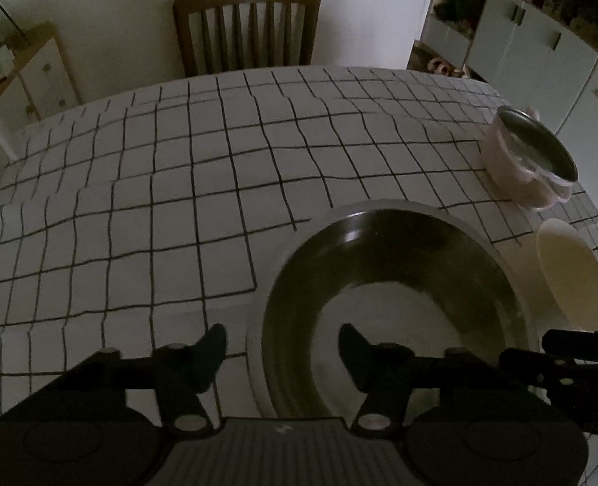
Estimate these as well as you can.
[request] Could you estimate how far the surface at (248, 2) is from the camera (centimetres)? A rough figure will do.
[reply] 77 centimetres.
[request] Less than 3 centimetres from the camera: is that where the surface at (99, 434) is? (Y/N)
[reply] N.
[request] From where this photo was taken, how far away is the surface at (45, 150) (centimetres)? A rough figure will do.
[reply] 29 centimetres.
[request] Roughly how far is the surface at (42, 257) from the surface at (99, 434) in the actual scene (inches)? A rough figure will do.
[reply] 10 inches.
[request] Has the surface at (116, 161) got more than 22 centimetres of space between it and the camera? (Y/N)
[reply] Y.
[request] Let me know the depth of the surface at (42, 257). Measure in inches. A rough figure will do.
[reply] 9 inches.
